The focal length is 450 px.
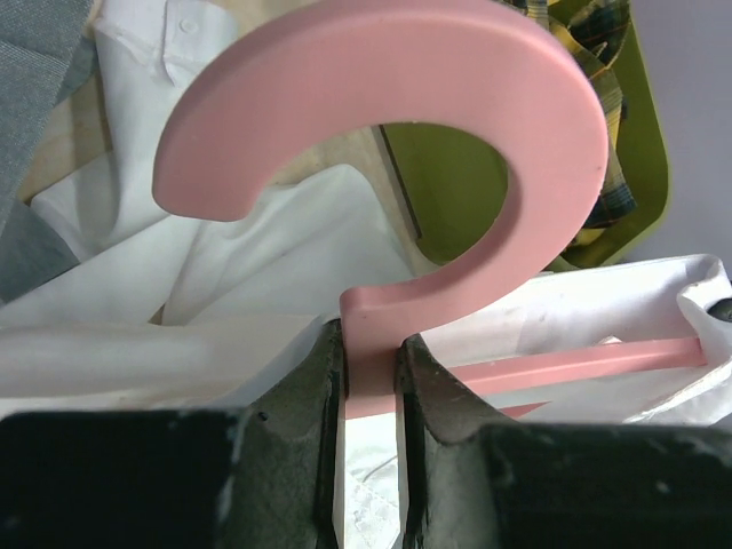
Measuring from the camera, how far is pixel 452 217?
16.77 inches

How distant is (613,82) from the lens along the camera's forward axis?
1.348 ft

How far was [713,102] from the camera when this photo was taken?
639 mm

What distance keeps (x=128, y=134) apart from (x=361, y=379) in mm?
261

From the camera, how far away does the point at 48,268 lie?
0.28 meters

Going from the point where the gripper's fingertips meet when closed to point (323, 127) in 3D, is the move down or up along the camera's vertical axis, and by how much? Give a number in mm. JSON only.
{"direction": "up", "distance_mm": 43}

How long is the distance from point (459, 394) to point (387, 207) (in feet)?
1.32

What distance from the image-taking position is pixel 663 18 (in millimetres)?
656

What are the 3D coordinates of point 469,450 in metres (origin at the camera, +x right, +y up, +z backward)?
(0.009, -0.017, -0.042)

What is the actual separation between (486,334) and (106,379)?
0.19 meters

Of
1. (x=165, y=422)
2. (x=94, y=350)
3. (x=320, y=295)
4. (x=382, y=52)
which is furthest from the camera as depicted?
(x=320, y=295)

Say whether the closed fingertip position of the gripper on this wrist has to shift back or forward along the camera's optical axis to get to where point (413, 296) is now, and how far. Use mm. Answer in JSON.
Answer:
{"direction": "back", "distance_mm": 42}

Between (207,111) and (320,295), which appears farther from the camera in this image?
(320,295)

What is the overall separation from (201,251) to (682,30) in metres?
0.74

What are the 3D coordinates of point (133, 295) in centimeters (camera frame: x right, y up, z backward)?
(-16.5, -1.4, -30.6)

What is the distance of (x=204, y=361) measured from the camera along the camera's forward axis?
0.793 ft

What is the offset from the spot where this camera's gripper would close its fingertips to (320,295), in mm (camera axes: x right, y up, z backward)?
(-42, 3, -211)

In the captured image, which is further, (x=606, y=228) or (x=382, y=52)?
(x=606, y=228)

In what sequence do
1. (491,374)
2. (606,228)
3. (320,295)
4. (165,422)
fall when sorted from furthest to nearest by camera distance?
(606,228)
(320,295)
(491,374)
(165,422)

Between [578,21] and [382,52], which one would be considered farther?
[578,21]

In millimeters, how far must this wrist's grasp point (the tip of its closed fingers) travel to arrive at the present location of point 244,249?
223

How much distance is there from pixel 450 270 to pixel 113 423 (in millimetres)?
82

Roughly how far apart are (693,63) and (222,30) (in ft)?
2.17

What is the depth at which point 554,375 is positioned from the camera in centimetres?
15.2

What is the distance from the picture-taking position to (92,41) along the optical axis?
1.025 ft

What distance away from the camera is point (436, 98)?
7.0 centimetres

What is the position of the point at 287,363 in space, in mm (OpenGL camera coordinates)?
(-21, -22, -110)
